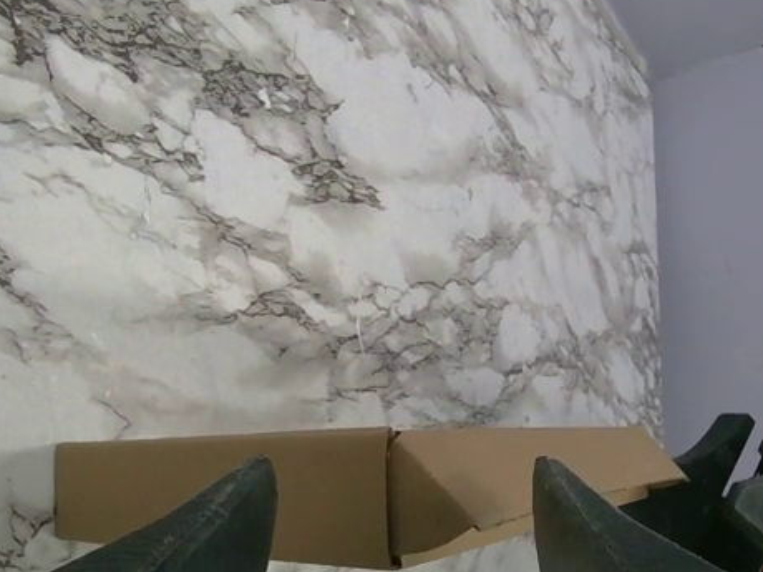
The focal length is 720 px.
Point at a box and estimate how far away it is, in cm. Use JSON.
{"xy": [397, 498], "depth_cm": 15.9}
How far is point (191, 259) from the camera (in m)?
0.279
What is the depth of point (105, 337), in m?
0.246
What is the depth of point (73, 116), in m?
0.240
